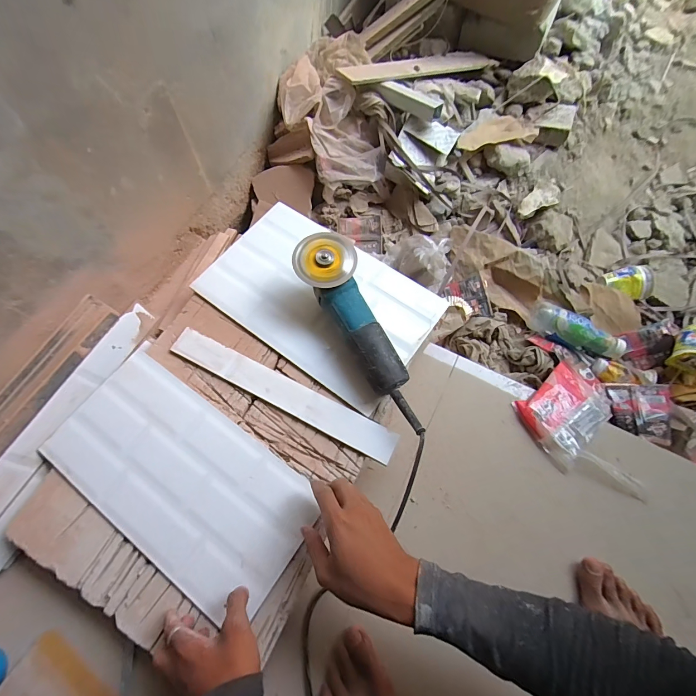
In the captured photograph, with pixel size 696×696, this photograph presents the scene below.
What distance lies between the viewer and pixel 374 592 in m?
0.337

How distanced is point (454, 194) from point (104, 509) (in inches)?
34.40

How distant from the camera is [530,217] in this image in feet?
2.494

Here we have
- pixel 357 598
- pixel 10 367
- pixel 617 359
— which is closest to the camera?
pixel 357 598

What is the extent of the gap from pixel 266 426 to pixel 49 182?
0.437 m

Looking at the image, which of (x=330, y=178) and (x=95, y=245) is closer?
(x=95, y=245)

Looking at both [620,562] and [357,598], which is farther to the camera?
[620,562]

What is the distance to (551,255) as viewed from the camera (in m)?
0.777

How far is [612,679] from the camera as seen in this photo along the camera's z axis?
0.277 metres

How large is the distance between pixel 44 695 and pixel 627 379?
1.039m

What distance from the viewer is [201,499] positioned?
1.569 ft

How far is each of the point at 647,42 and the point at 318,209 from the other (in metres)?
0.956

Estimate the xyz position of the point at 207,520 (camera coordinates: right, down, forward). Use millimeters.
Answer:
(-193, 236, 468)

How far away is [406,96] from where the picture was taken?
2.309 ft

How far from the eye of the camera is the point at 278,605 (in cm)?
44.1

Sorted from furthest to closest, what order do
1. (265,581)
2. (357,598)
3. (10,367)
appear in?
(10,367), (265,581), (357,598)

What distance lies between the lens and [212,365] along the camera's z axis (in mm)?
553

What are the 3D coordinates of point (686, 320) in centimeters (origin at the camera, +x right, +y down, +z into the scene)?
(71.2, -5.7, 71.8)

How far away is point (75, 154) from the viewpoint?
0.461 m

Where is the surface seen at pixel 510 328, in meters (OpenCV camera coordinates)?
(0.350, -0.043, 0.737)

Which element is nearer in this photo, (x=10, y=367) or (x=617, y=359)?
(x=10, y=367)

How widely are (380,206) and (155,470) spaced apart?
2.245 ft

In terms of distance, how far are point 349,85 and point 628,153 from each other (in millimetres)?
672
